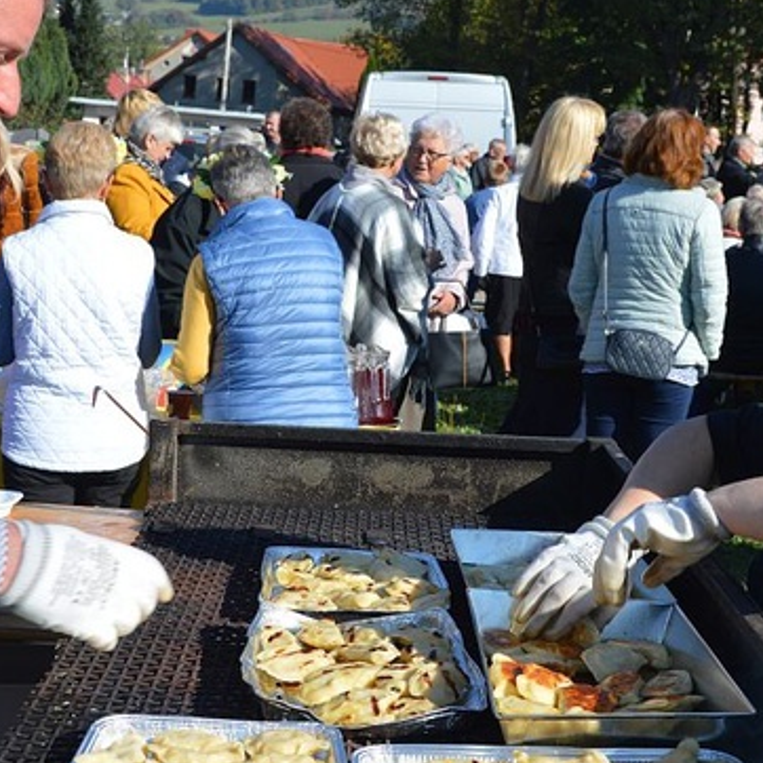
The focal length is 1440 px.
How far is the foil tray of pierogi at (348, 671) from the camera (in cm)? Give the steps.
Edges: (241, 676), (484, 679)
Actual size ≈ 38.3 cm
Apparent size = √((484 − 241)² + (679 − 676)²) = 243 px
Distance = focal length × actual size / apparent size = 1440 × 38.3 / 243 = 227.0 cm
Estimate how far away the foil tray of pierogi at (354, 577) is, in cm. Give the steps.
Edges: (261, 581), (446, 582)
Actual size ≈ 34.7 cm
Apparent size = √((446 − 261)² + (582 − 581)²) = 185 px
Distance = focal length × actual size / apparent size = 1440 × 34.7 / 185 = 270.1 cm
